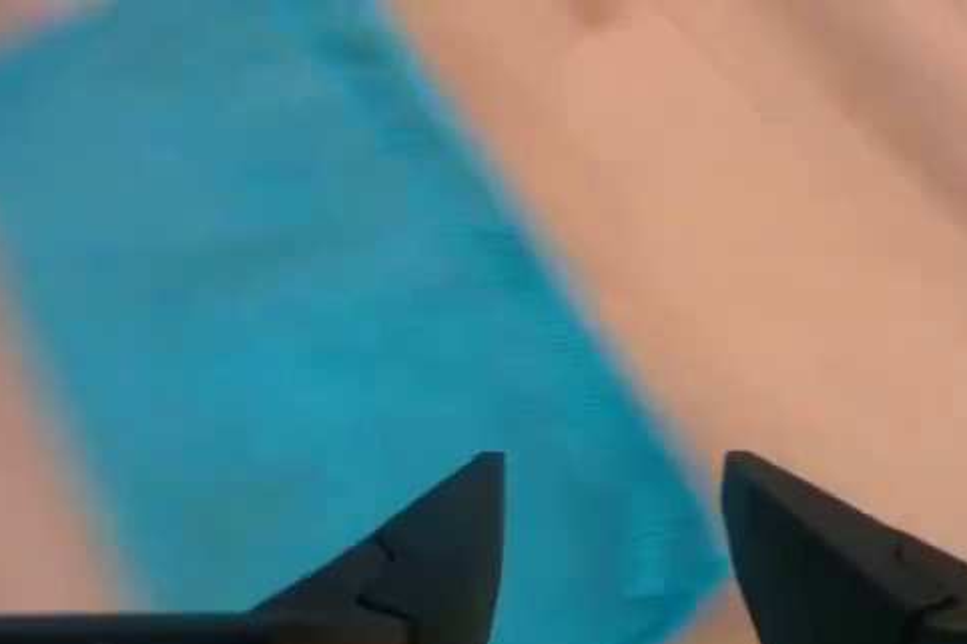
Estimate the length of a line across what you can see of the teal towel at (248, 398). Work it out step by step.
True size ≈ 15.3 cm
Opposite edges: (92, 501), (514, 223)
Size in pixels = √((514 − 92)² + (501 − 223)²) = 505 px
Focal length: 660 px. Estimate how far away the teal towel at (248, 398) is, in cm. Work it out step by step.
Distance = focal length × true size ÷ size in pixels = 660 × 15.3 ÷ 505 = 20.0 cm
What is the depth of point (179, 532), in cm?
18.8
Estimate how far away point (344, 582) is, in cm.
6.3
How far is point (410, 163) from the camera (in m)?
0.212
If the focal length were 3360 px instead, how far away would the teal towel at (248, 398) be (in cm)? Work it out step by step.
Distance = focal length × true size ÷ size in pixels = 3360 × 15.3 ÷ 505 = 101.8 cm
